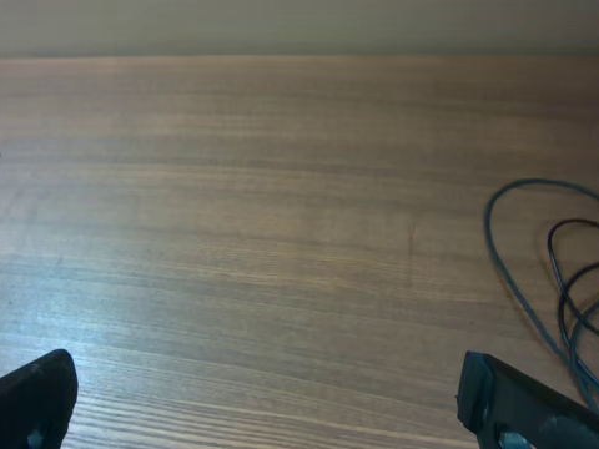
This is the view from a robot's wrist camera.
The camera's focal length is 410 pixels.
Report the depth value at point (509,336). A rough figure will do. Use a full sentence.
The camera is separated from point (509,336) by 371 mm.
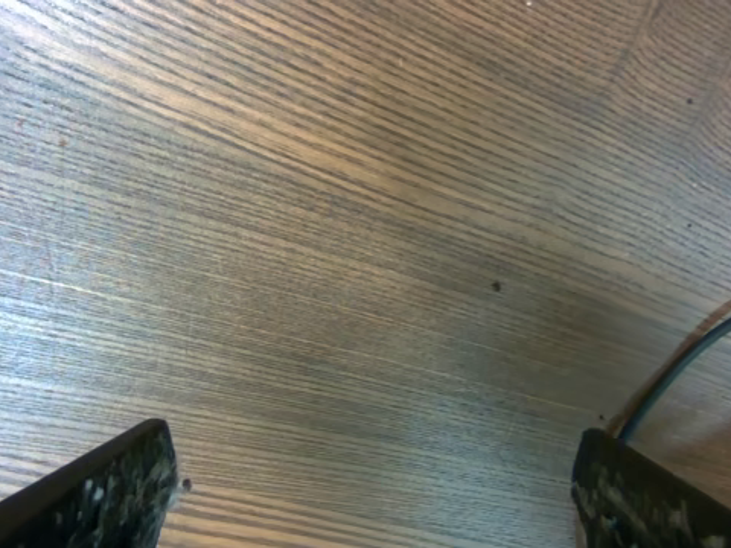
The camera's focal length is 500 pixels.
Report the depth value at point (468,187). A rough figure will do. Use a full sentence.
The camera is separated from point (468,187) by 158 mm.
